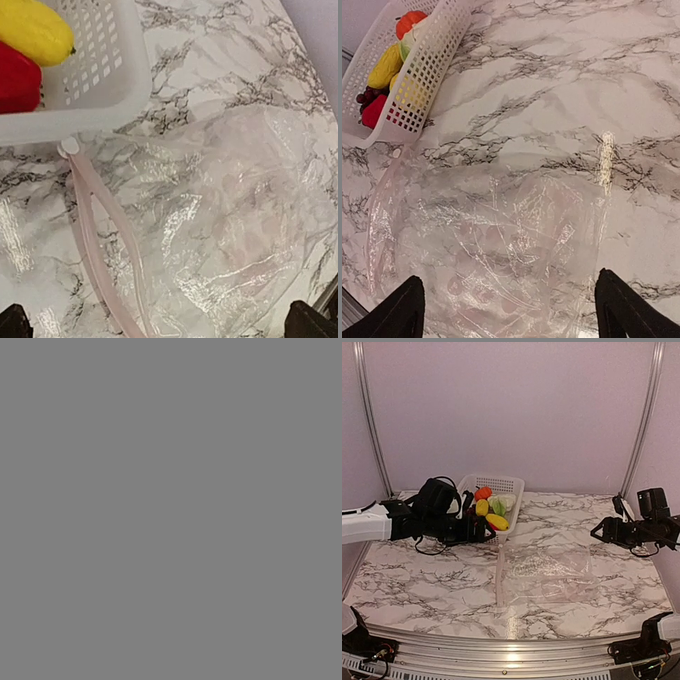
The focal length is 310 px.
In the photo, the basket at column 94, row 13 is found to the left of the gripper.
Viewed through the wrist-mounted camera, the basket at column 94, row 13 is displaced vertically from the gripper's boresight by 0.105 metres up.
